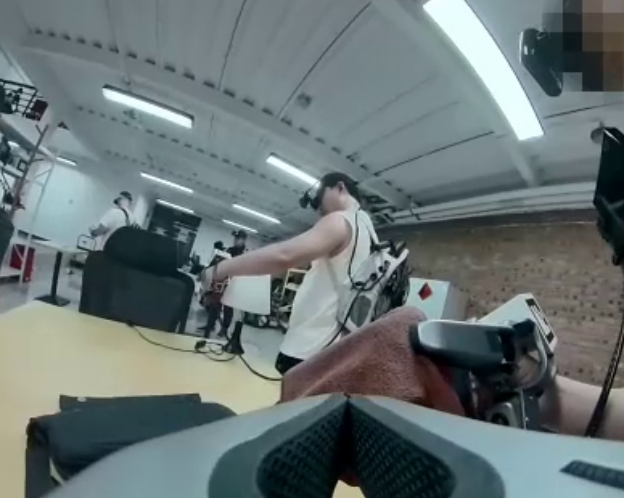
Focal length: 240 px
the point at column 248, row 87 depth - 7.9 feet
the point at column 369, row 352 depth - 0.5 feet
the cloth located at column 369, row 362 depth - 0.5 feet
